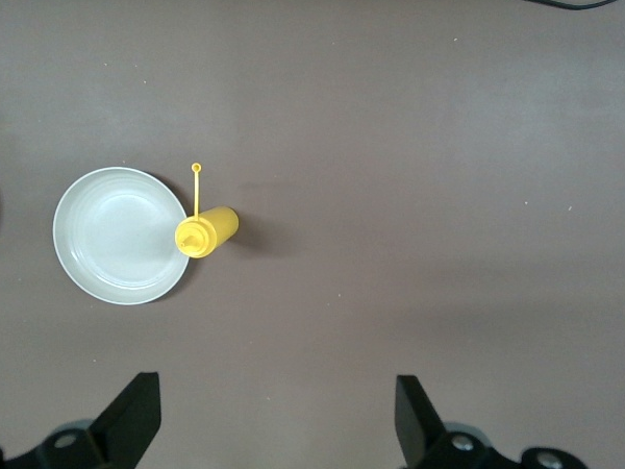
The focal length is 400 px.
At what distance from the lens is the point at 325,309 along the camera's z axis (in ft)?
1.994

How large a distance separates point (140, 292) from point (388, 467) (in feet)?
1.582

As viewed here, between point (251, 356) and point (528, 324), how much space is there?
42.7 centimetres

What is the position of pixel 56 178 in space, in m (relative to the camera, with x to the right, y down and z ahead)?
(-0.373, -0.081, 0.579)

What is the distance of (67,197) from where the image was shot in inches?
22.02

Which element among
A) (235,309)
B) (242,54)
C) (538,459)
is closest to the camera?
(538,459)

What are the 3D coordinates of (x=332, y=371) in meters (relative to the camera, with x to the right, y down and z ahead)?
(0.031, 0.213, 0.624)

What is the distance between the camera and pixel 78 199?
0.568m

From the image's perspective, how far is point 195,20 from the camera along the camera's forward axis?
0.545 metres

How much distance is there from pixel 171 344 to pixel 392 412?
0.362 metres

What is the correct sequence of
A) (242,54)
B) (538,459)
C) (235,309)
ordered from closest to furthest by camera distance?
(538,459) < (242,54) < (235,309)

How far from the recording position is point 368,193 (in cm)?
58.1

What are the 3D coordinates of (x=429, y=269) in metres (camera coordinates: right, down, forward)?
(0.173, 0.052, 0.599)

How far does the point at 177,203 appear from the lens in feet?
1.847

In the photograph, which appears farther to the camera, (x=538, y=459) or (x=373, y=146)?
(x=373, y=146)

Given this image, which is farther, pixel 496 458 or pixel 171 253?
pixel 171 253

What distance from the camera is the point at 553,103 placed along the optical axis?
56.2 cm

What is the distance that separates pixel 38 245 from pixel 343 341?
482 mm

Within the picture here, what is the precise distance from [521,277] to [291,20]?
495 mm

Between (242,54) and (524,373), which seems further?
(524,373)

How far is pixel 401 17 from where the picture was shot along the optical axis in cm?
54.5

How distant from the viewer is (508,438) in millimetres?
642

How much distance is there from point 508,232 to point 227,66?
0.467m
